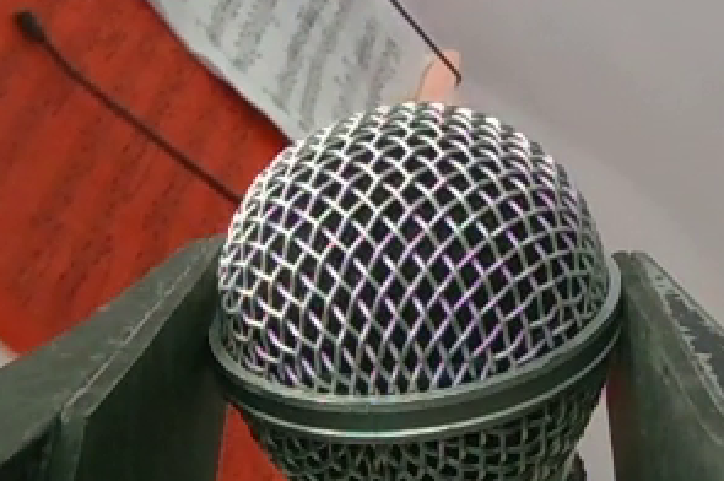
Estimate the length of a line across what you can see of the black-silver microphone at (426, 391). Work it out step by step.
True size ~ 4.4 cm
Edges: (229, 391), (600, 391)
Apparent size = 600 - 229 = 371 px
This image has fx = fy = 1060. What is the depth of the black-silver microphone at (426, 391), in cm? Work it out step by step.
Depth = focal length * true size / apparent size = 1060 * 4.4 / 371 = 12.6 cm
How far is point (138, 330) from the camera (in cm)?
10.7
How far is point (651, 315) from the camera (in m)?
0.116
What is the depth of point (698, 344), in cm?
10.5
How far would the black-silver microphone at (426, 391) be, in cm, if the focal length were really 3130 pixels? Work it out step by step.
Depth = focal length * true size / apparent size = 3130 * 4.4 / 371 = 37.1 cm
